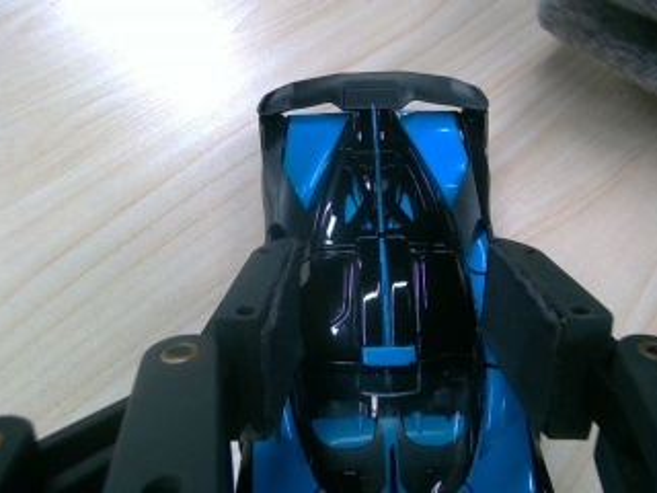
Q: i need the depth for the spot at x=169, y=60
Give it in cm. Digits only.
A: 19.3
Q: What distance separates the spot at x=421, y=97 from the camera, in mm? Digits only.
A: 120
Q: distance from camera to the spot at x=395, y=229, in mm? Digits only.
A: 96
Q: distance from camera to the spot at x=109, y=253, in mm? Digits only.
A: 149
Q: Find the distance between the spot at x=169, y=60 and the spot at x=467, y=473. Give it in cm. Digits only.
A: 19.0
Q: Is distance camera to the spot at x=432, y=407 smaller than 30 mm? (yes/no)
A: no
